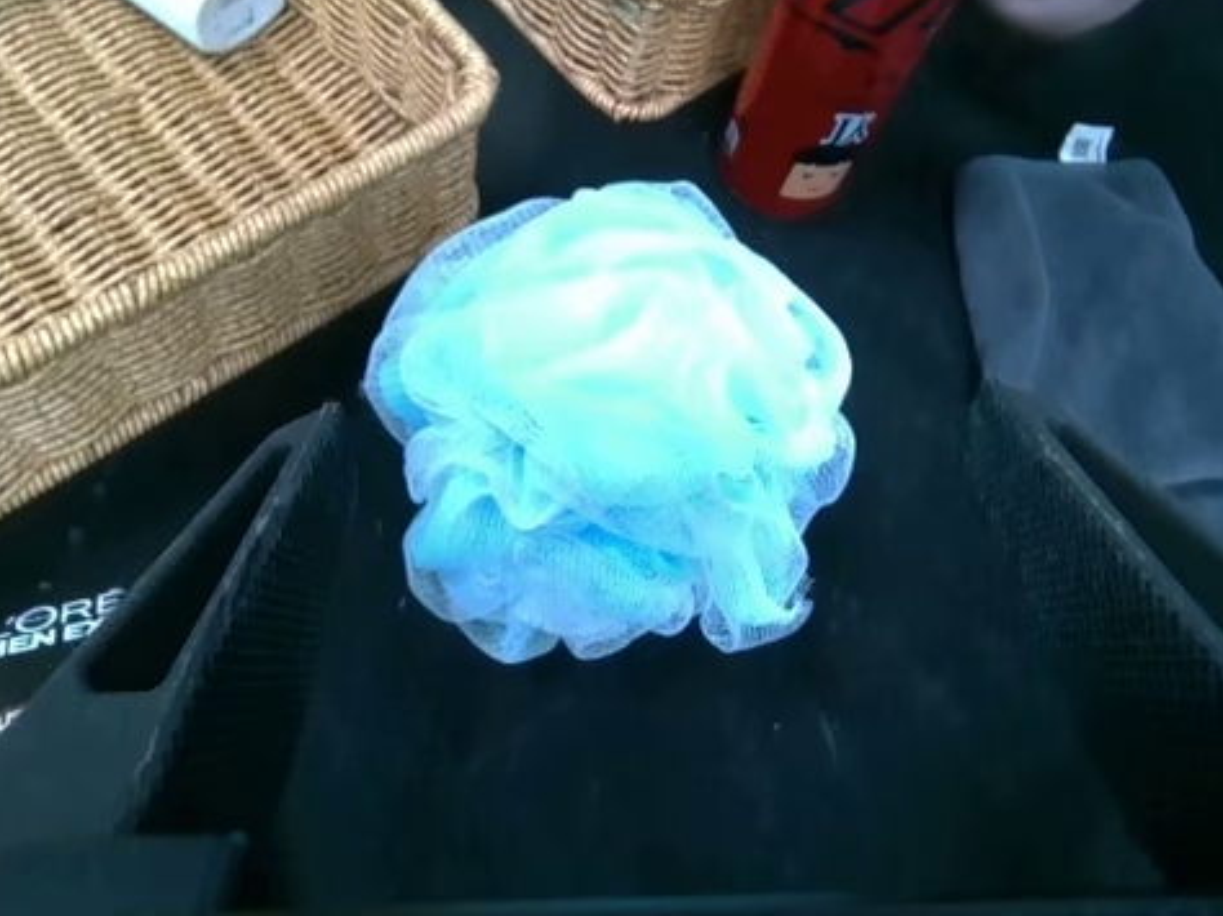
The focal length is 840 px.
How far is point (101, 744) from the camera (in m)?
0.069
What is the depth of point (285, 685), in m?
0.095
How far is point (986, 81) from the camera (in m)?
0.416
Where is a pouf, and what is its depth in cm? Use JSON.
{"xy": [610, 414], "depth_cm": 20.3}
